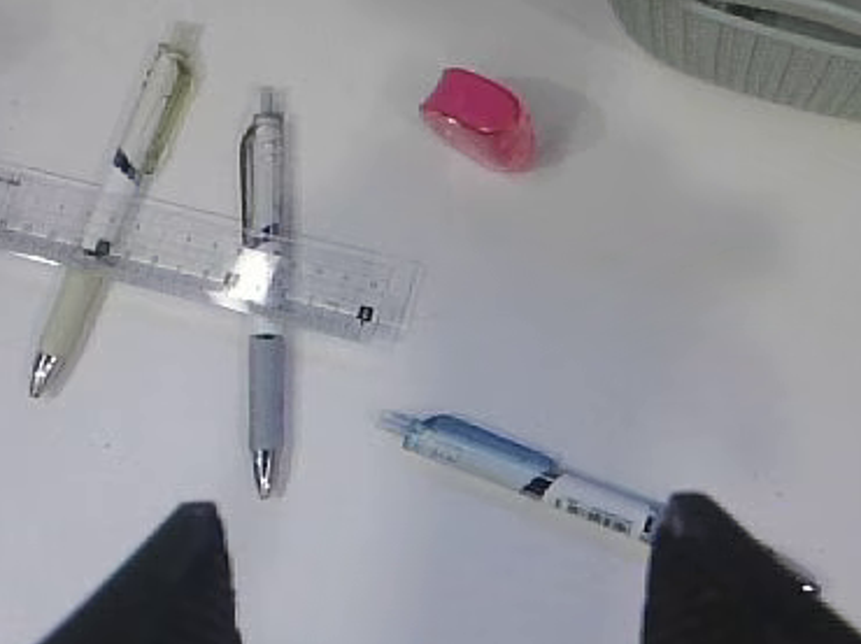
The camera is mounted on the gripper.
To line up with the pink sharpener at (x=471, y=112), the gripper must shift right.
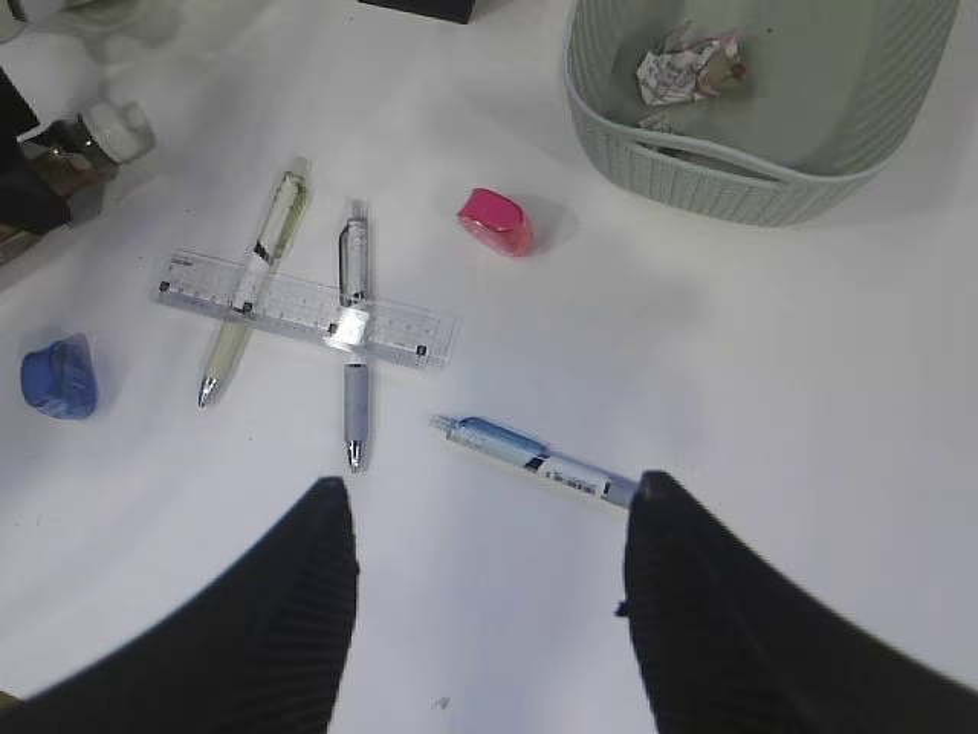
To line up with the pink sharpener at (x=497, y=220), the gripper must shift right.
